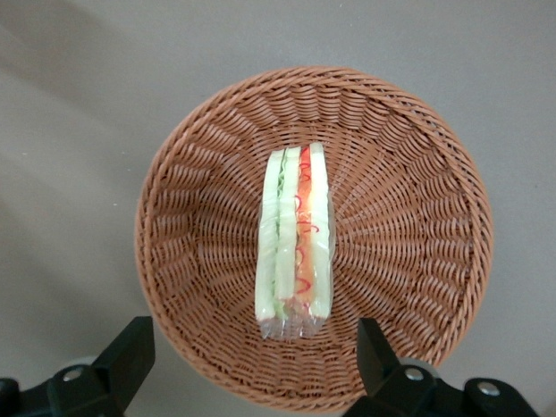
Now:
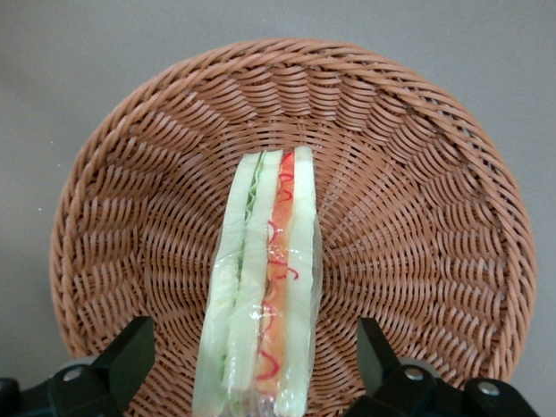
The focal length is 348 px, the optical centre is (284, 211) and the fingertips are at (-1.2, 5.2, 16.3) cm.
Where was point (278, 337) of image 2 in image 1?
[308, 267]
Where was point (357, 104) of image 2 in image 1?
[353, 109]
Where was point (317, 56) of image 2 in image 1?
[323, 78]
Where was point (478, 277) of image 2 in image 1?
[454, 232]
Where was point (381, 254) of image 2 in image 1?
[379, 220]
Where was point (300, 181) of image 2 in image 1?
[315, 168]
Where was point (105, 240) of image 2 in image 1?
[171, 222]
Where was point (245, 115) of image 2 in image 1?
[270, 122]
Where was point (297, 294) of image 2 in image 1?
[319, 241]
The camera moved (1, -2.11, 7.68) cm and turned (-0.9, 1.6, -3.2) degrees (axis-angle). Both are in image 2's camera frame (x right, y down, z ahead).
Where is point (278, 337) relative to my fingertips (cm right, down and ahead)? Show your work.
Same point in image 1: (308, 267)
Lens distortion: small
Without the rotation = (308, 267) rotated by (0.9, -1.6, 3.2) degrees = (295, 262)
Parallax in y = 262 - 337 = -75 px
Pixels from centre = 262 - 211 = 51 px
Depth = (focal length * move down - pixels from centre * move ahead) / parallax = (348 * (-2.11) - 51 * 7.68) / (-75) = (-734.28 - 391.68) / (-75) = -1125.96 / (-75) = 15.0 cm
Right of the camera = (x - centre x) * depth / focal length = (278 - 284) * 15.0 / 348 = -0.3 cm
Down from the camera = (y - centre y) * depth / focal length = (337 - 211) * 15.0 / 348 = 5.4 cm
Offset = (right, down, depth) - fingertips = (-0.3, 5.4, 15.0) - (-1.2, 5.2, 16.3) = (0.9, 0.2, -1.3) cm
Would closing now pinch that exact spot? yes
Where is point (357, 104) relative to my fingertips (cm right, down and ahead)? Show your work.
Same point in image 1: (353, 109)
Lens distortion: small
Without the rotation = (353, 109) rotated by (0.9, -1.6, 3.2) degrees = (349, 107)
Parallax in x = 349 - 357 = -8 px, too small to triangulate
Estimated depth ~ 21.1 cm
Right of the camera = (x - centre x) * depth / focal length = (357 - 284) * 21.1 / 348 = 4.4 cm
Down from the camera = (y - centre y) * depth / focal length = (104 - 211) * 21.1 / 348 = -6.5 cm
Offset = (right, down, depth) - fingertips = (4.4, -6.5, 21.1) - (-1.2, 5.2, 16.3) = (5.6, -11.7, 4.8) cm
Would closing now pinch that exact spot? no
